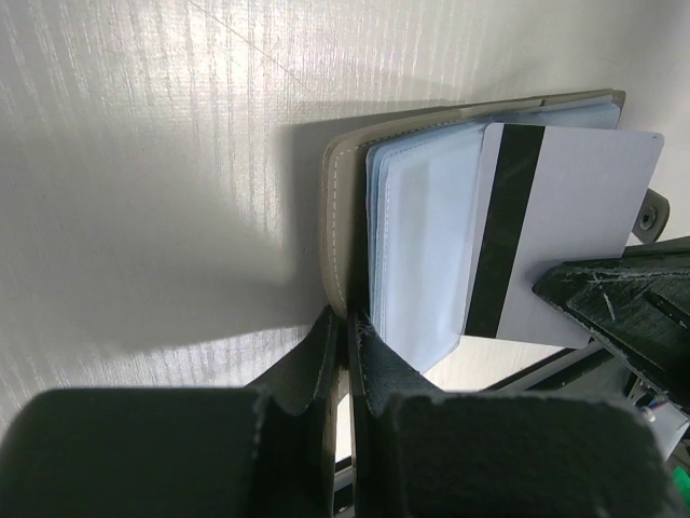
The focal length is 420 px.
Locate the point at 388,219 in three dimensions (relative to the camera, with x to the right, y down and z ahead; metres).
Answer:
(0.012, -0.013, 0.121)

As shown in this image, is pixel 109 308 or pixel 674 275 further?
pixel 674 275

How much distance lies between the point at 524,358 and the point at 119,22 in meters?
0.25

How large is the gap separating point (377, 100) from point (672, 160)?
187 millimetres

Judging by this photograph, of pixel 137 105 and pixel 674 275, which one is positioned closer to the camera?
pixel 137 105

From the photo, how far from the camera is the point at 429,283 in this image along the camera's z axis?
14.7cm

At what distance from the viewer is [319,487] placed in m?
0.07

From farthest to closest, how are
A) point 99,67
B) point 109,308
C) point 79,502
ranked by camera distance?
point 109,308
point 99,67
point 79,502

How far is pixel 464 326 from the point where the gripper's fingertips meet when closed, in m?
0.06

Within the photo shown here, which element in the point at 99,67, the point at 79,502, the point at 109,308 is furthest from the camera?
the point at 109,308

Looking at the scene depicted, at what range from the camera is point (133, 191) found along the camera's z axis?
3.91 inches

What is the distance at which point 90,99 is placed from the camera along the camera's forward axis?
0.286 ft

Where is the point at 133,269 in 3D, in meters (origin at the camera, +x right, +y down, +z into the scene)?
(-0.055, 0.001, 0.107)

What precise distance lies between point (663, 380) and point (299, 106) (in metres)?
0.15

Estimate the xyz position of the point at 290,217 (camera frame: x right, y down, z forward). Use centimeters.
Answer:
(-1.7, -1.4, 12.3)

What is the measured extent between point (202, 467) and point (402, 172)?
0.326 ft

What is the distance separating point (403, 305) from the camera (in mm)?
142

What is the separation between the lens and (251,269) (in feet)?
0.41

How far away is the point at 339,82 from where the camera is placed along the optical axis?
0.369ft

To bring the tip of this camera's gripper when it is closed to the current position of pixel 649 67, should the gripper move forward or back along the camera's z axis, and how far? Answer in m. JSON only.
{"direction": "forward", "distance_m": 0.025}

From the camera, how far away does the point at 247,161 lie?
110 mm

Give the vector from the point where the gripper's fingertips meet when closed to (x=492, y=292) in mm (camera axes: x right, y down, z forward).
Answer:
(59, -6, 19)

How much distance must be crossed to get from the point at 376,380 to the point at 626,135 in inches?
4.89

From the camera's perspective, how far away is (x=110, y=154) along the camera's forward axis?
9.3 centimetres

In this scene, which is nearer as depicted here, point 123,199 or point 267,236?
point 123,199

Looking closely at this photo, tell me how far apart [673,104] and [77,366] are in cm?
25.9

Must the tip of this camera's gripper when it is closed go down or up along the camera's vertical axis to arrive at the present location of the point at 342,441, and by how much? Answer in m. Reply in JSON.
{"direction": "down", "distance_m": 0.060}
